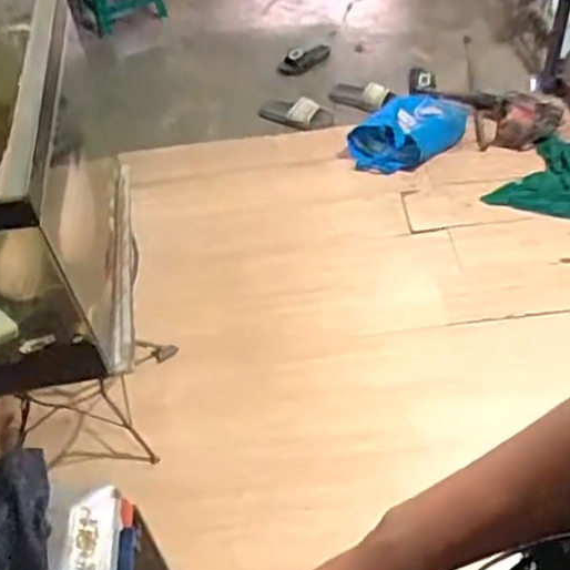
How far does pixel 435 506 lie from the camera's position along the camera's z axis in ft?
1.54

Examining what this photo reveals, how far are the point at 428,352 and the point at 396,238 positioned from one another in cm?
47.6

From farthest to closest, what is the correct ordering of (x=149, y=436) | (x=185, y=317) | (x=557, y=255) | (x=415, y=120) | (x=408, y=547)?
(x=415, y=120) > (x=557, y=255) > (x=185, y=317) > (x=149, y=436) > (x=408, y=547)

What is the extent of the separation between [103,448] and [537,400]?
45.93 inches

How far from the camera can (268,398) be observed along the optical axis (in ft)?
6.51

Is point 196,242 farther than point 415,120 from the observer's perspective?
No

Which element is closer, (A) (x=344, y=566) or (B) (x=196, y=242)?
(A) (x=344, y=566)

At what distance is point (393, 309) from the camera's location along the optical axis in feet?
7.10

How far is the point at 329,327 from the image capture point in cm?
209.9

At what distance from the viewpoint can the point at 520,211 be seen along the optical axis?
7.853 ft

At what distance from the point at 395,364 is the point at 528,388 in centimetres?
36.9

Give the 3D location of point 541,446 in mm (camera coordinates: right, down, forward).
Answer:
(174, 110, 465)

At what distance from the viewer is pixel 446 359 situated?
6.525 feet

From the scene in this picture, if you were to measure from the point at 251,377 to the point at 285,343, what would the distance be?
0.518 feet

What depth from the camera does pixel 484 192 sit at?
8.100 ft

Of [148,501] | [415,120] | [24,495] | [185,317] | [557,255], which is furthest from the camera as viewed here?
[415,120]

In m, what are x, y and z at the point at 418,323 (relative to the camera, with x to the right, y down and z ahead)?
(0.408, 0.123, 2.140)

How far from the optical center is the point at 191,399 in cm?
194.7

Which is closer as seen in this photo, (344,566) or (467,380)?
(344,566)

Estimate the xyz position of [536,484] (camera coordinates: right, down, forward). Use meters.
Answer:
(0.170, 0.135, 0.461)

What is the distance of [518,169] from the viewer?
2.54 meters

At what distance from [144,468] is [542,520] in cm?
139.0

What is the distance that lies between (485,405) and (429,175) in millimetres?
1002
